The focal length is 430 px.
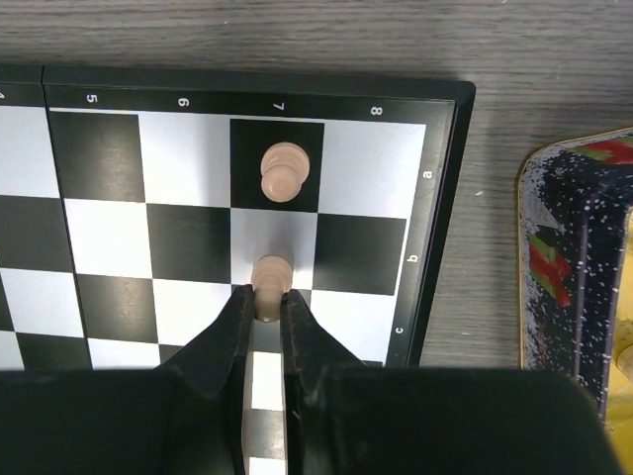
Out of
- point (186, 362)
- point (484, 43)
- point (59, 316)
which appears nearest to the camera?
point (186, 362)

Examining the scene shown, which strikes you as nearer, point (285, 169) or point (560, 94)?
point (285, 169)

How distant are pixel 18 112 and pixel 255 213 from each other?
0.294ft

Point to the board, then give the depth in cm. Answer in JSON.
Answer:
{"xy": [107, 162], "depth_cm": 14.6}

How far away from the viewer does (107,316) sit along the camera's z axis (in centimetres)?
17.1

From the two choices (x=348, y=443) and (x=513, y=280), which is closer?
(x=348, y=443)

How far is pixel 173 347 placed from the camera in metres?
0.18

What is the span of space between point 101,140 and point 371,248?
0.10 metres

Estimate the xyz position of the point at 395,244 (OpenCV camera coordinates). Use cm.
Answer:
(2.8, 0.3, 15.9)

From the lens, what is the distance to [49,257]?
0.525ft

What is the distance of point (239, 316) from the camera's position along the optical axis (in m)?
0.11

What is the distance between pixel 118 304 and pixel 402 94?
13.4cm

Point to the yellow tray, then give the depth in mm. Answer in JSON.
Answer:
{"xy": [557, 213], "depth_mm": 141}

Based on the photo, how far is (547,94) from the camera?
155mm

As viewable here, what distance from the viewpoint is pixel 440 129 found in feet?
0.47

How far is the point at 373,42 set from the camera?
0.15 metres

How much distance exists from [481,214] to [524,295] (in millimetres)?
39

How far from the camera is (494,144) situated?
0.531 ft

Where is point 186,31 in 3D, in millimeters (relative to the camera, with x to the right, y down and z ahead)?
(-45, -71, 144)
